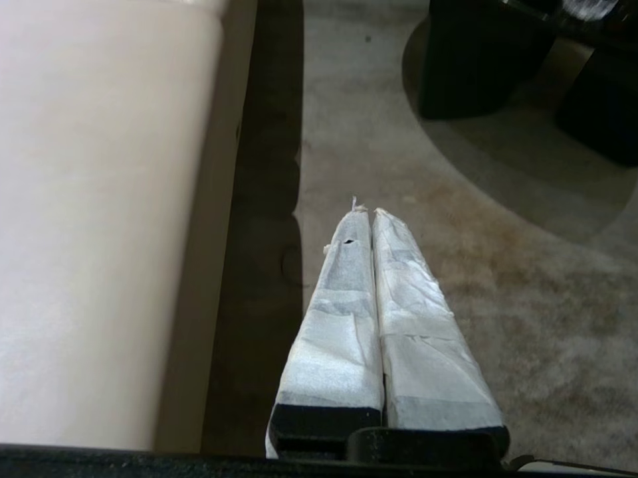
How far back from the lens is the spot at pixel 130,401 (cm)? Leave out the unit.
27.0
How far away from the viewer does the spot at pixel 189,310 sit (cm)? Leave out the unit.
36.4
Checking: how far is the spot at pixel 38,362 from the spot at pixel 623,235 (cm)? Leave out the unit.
106.3
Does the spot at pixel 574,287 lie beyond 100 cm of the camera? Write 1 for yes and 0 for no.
0
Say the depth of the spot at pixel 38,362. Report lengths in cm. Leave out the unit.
26.8
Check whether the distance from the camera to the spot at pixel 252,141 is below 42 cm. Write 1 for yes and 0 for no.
0
